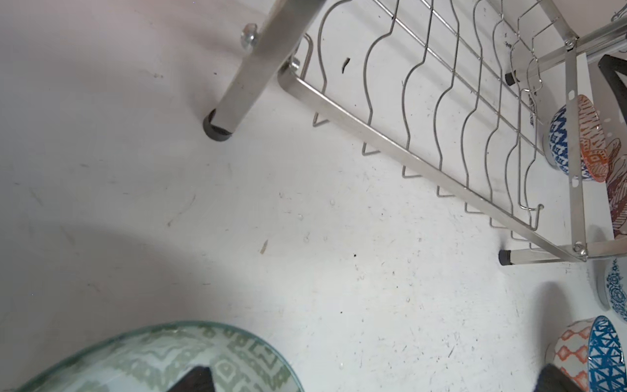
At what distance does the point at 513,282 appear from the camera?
337 mm

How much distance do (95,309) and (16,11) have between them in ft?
0.42

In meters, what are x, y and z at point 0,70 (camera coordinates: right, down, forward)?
(-0.129, -0.050, 0.166)

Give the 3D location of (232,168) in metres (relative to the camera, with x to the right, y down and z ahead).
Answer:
(-0.045, -0.015, 0.206)

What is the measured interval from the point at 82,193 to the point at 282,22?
0.12m

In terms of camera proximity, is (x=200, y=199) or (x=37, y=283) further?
(x=200, y=199)

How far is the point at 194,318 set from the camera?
187 mm

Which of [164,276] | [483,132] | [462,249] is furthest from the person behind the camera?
[483,132]

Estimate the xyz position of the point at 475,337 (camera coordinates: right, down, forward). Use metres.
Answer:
(0.154, 0.125, 0.293)

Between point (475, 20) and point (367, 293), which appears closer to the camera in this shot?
point (367, 293)

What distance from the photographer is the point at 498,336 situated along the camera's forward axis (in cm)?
31.0

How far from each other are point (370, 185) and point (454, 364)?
0.545 ft

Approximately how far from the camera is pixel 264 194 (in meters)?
0.21

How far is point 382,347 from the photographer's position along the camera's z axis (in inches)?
9.42

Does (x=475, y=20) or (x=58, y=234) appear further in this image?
(x=475, y=20)

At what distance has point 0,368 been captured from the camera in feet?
0.50

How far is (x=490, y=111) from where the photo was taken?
0.35 meters

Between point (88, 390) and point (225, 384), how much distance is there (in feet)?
0.17

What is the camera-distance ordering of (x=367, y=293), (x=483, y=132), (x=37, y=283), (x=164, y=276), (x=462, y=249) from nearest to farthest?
(x=37, y=283) < (x=164, y=276) < (x=367, y=293) < (x=462, y=249) < (x=483, y=132)

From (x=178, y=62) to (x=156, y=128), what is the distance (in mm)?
39

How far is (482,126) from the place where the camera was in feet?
1.12

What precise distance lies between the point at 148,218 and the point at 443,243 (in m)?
0.23

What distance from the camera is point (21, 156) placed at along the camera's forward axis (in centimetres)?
16.4
